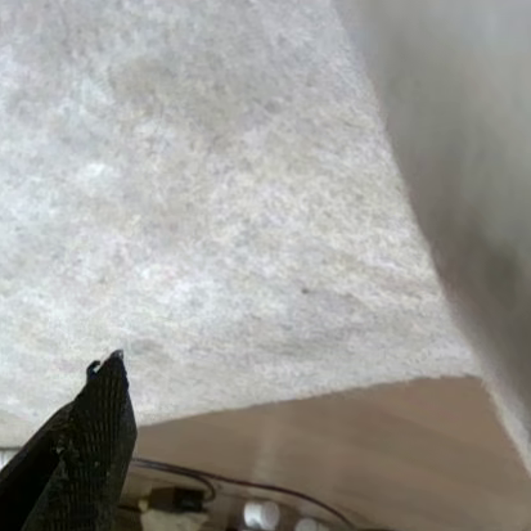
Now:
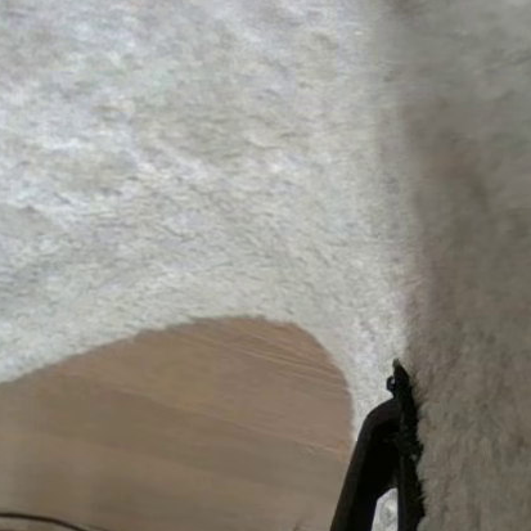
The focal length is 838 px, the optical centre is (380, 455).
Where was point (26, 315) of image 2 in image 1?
[326, 358]
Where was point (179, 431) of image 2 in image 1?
[431, 446]
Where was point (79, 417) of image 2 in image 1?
[348, 426]
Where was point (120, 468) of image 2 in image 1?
[373, 466]
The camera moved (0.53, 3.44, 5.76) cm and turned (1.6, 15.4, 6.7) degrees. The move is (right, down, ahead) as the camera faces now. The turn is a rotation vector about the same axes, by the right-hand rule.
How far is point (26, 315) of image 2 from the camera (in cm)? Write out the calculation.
Same point in image 1: (326, 358)
Lens distortion: small
With the camera's turn undone = (326, 358) rotated by (-1.6, -15.4, -6.7) degrees = (81, 398)
Shift in y = 398 - 315 = 83 px
Pixels from centre = 398 - 455 = -57 px
Depth = (focal length * move down - pixels from centre * move ahead) / shift = (838 * 3.44 - (-57) * 5.76) / 83 = (2882.72 - (-328.32)) / 83 = 3211.04 / 83 = 38.7 cm
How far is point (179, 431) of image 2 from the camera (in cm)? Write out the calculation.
Same point in image 1: (431, 446)
Lens distortion: small
With the camera's turn undone = (431, 446) rotated by (-1.6, -15.4, -6.7) degrees = (204, 477)
Shift in y = 477 - 431 = 46 px
Pixels from centre = 477 - 455 = 22 px
Depth = (focal length * move down - pixels from centre * move ahead) / shift = (838 * 3.44 - 22 * 5.76) / 46 = (2882.72 - 126.72) / 46 = 2756 / 46 = 59.9 cm
